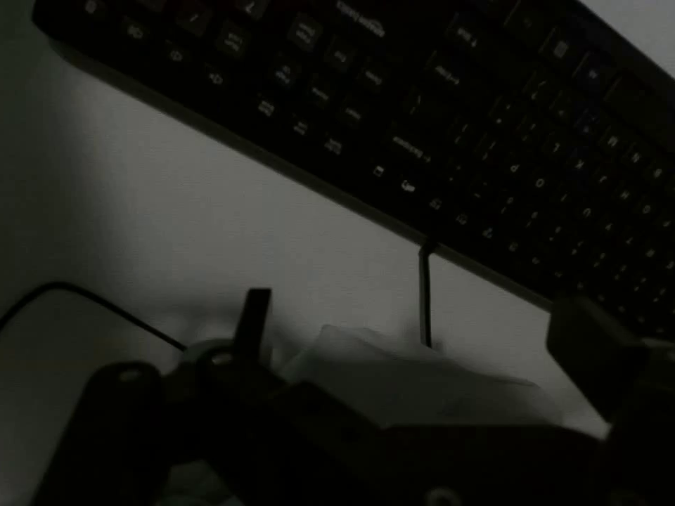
Please tell me the depth of the spot at 13,477 as seen from the camera.
Options: 0.692 m | 0.332 m | 3.014 m | 1.445 m
0.332 m
I'd like to know which is nearer the camera: the spot at 403,455 or the spot at 280,268.
Options: the spot at 403,455 | the spot at 280,268
the spot at 403,455
How much further from the camera does the spot at 602,171 appear to be than the spot at 313,82?
Options: 0.076 m | 0.054 m
0.054 m
I want to know how far the spot at 5,172 is from the camera.
Options: 0.496 m | 0.250 m
0.250 m
Range to the spot at 122,208?
Options: 0.173 m | 0.270 m
0.270 m
What is the true 3D distance from the spot at 280,268 to the spot at 313,82?
Options: 0.239 m | 0.162 m | 0.110 m
0.110 m
The spot at 5,172 is how far from the spot at 122,208?
Options: 0.031 m | 0.016 m | 0.108 m | 0.058 m
0.058 m
